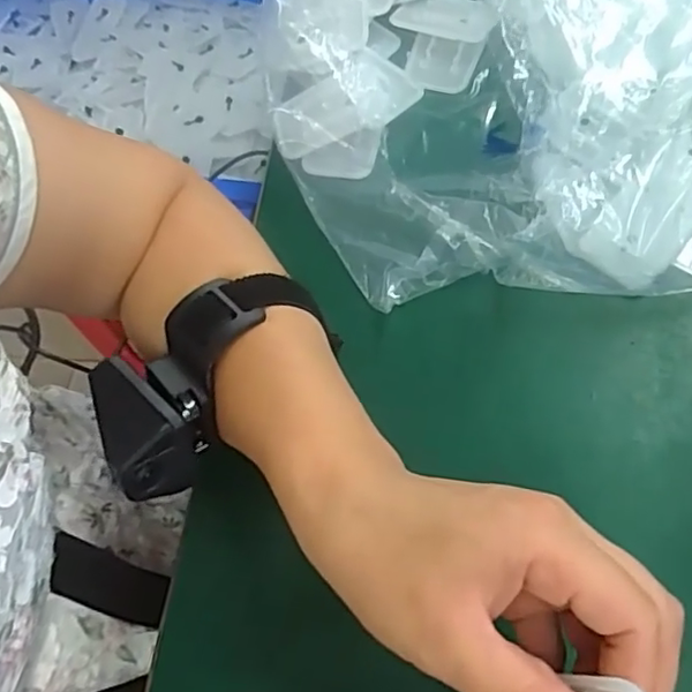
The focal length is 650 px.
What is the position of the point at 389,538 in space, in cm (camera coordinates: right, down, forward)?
(1.5, 5.8, 20.6)

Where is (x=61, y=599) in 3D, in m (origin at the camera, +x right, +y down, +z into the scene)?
(-0.123, 0.111, 0.331)

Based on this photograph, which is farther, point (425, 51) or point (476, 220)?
point (425, 51)

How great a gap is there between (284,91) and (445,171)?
0.13 m

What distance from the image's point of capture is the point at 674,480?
280 millimetres

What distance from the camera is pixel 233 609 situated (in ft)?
1.01

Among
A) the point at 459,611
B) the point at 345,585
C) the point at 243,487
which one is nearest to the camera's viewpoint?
the point at 459,611

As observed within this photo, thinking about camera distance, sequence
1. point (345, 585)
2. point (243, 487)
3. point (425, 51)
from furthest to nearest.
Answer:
point (425, 51), point (243, 487), point (345, 585)

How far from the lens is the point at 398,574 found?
0.667 feet

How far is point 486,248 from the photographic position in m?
0.33

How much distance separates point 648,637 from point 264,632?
0.574ft

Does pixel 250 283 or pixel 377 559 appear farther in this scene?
pixel 250 283

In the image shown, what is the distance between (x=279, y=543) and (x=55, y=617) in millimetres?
103

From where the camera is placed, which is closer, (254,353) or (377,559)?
(377,559)

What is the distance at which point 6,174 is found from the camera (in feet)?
0.79

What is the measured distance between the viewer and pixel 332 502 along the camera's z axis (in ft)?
0.73

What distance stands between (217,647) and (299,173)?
244 millimetres

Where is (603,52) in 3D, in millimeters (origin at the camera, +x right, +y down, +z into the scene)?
(148, -168, 342)

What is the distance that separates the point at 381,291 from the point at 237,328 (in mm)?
94

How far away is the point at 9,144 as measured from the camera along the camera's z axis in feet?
0.79

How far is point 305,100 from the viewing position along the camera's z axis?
38.0 centimetres

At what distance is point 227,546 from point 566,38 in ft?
1.05

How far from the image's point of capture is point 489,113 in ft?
1.22
